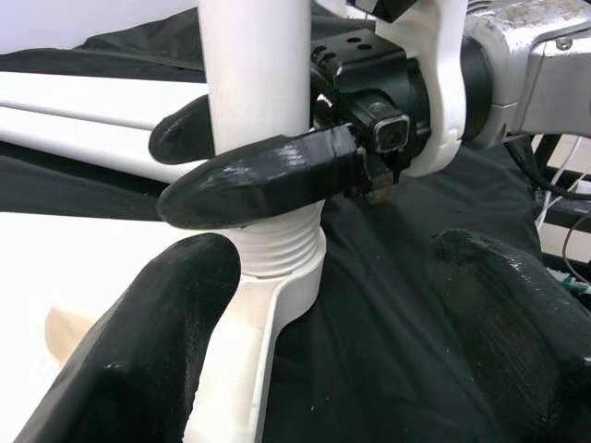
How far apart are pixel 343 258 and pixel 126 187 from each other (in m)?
0.158

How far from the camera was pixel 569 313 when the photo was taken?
6.1 centimetres

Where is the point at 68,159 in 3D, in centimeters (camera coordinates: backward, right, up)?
(-28.6, -17.7, 4.6)

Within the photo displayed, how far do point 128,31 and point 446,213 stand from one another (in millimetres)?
689

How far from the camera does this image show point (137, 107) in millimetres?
312

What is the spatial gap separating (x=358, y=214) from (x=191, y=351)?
0.178 metres

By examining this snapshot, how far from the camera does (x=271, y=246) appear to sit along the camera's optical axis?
15.8cm

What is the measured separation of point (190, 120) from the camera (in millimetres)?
169

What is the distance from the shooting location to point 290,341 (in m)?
0.171

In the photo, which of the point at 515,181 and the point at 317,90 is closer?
the point at 317,90

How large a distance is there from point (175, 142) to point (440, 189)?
6.88 inches

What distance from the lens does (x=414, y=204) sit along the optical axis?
0.245m

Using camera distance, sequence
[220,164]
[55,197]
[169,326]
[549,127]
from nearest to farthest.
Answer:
[169,326] < [220,164] < [549,127] < [55,197]

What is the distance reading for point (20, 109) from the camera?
326 mm

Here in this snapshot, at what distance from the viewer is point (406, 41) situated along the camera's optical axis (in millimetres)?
142

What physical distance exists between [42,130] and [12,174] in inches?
1.55

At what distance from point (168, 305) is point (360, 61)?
10.7 centimetres

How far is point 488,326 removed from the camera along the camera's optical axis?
73 mm

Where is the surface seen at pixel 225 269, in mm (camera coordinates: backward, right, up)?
(-93, -18, -12)

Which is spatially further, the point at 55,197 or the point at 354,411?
the point at 55,197

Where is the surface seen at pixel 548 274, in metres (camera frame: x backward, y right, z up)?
(-0.070, 0.046, -0.010)

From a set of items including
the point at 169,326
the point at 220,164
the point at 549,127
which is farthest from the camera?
the point at 549,127

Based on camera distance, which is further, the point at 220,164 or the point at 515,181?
the point at 515,181
